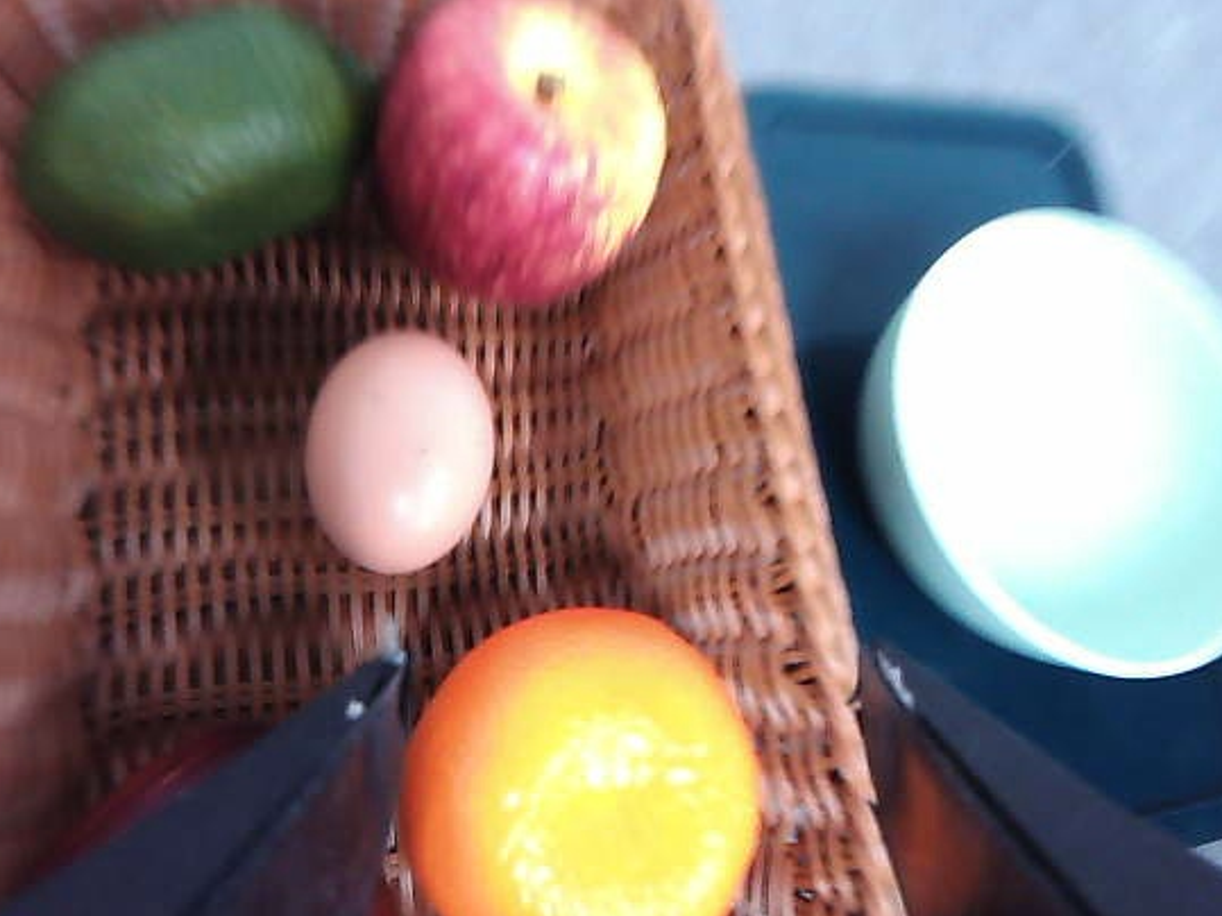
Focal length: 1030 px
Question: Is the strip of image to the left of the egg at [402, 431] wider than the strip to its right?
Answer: No

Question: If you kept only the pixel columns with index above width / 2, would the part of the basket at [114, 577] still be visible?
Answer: No

